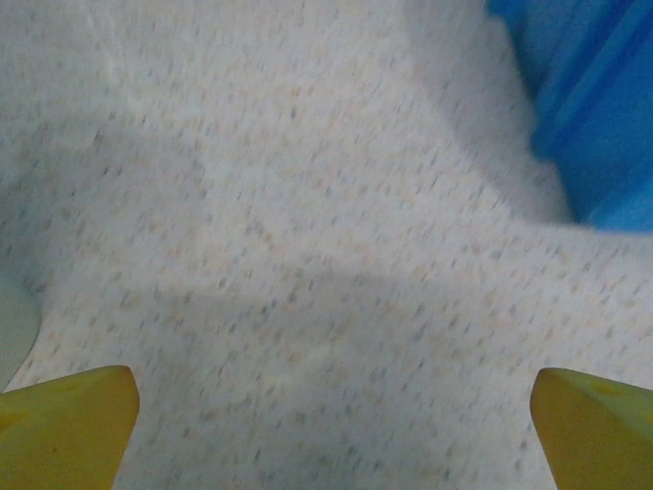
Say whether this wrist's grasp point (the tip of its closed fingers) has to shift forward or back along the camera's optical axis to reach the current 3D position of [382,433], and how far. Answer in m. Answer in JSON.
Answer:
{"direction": "forward", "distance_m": 0.048}

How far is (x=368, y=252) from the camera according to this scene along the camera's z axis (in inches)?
7.04

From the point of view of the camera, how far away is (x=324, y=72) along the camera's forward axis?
24.1 centimetres

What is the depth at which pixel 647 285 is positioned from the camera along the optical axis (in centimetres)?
17.6

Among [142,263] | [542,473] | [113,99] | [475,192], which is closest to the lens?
[542,473]

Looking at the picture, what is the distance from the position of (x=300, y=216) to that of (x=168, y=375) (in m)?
0.087

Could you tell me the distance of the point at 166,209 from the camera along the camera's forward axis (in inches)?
7.32

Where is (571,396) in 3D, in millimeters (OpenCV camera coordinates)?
(49, 30, 78)

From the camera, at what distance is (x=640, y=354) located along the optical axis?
15.9 cm

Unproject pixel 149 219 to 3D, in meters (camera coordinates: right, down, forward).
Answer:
(-0.082, -0.011, 0.183)

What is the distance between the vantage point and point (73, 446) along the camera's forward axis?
73mm

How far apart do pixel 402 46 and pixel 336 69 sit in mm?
52

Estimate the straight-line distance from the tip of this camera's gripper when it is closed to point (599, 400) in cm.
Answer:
5.3

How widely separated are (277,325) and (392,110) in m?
0.140

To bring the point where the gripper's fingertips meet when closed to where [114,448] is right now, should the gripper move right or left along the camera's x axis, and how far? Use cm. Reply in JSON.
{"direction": "left", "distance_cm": 4.7}

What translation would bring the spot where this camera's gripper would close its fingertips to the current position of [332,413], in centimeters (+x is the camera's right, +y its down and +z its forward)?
(0.1, 2.7, 5.0)

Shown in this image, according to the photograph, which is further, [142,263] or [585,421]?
[142,263]

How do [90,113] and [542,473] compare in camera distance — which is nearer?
[542,473]

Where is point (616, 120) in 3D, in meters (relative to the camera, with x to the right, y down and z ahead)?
(0.113, -0.048, 0.152)

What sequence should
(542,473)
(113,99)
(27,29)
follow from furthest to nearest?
1. (27,29)
2. (113,99)
3. (542,473)

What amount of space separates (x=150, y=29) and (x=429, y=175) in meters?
0.206

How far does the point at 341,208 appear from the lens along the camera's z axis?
0.190 metres

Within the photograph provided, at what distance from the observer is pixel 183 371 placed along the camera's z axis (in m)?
0.149

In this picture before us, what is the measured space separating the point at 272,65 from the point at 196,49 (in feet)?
0.168

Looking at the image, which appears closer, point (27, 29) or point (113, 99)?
point (113, 99)

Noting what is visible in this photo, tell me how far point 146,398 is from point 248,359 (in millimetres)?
39

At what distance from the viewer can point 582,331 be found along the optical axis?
0.163 meters
